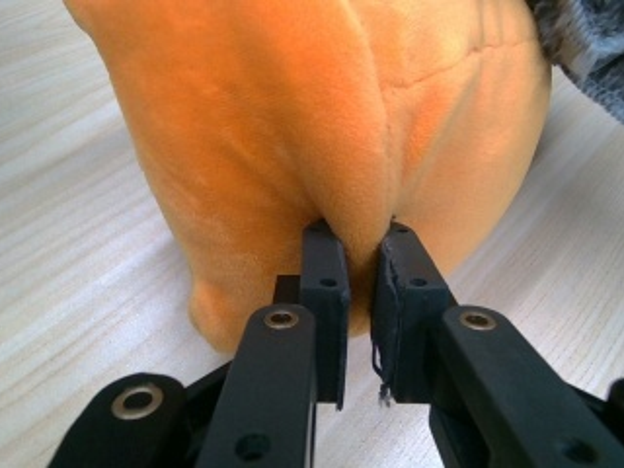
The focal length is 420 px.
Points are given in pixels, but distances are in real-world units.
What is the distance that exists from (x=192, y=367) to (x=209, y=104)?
8.9 centimetres

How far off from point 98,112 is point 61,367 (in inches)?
4.52

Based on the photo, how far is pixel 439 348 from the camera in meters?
0.070

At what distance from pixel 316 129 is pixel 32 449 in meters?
0.123

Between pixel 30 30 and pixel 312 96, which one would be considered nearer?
pixel 312 96

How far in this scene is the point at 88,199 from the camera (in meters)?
0.168

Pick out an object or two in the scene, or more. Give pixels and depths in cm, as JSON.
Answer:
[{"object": "fabric", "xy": [361, 238], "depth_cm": 9.3}, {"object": "orange plush toy", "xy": [316, 125], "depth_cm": 8.2}]

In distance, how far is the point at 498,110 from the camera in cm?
12.2

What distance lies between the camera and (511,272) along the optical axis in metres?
0.173

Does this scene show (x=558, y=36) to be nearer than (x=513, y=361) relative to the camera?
No

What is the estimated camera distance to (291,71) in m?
0.078

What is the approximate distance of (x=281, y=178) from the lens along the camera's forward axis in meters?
0.092

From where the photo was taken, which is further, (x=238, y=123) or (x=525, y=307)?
(x=525, y=307)

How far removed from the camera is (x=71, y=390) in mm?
132

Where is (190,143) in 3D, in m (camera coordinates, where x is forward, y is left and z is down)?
(0.089, 0.025, -0.019)

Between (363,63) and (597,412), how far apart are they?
0.225ft

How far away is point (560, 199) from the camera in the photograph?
198mm

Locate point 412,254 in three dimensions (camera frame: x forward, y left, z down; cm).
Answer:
(8.6, -2.0, 0.4)
